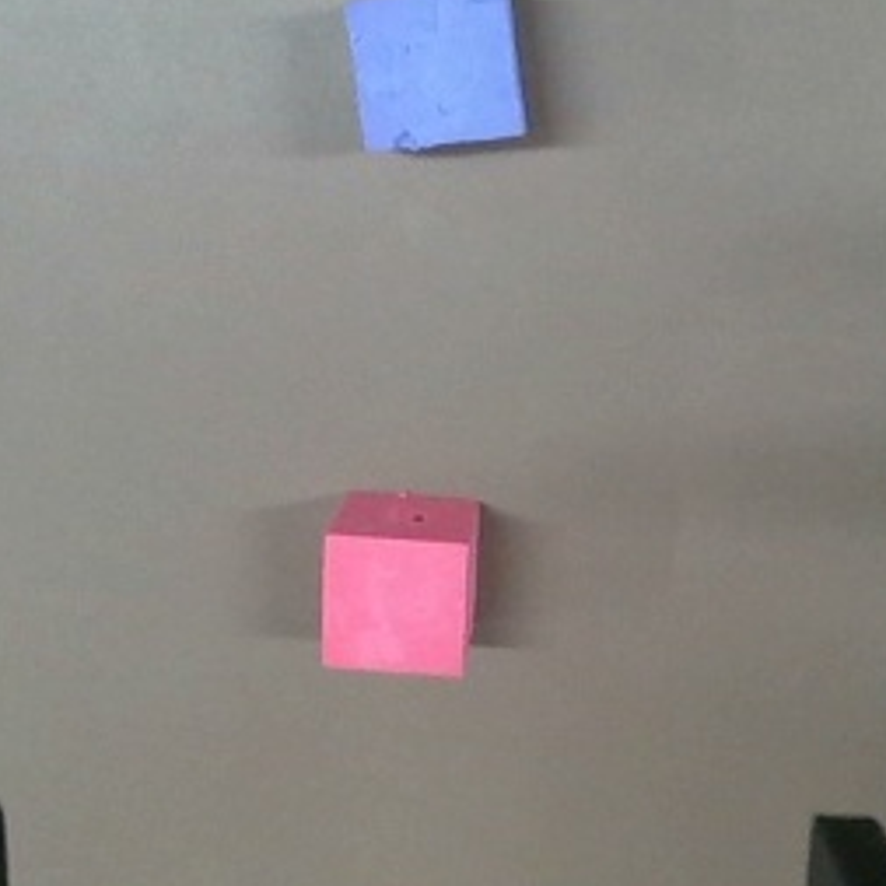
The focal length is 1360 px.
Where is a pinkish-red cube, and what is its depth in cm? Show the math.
Location: (400, 579)
Edges: (394, 675), (405, 493)
Size in pixels = √((405 − 394)² + (675 − 493)²) = 182 px
Real size ≈ 7.9 cm
Distance = focal length × real size / size in pixels = 1360 × 7.9 / 182 = 59.0 cm
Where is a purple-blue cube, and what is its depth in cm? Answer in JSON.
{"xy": [435, 71], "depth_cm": 51.6}
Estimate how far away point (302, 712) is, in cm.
63.5
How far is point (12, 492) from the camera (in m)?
0.621
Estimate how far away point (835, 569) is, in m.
0.607
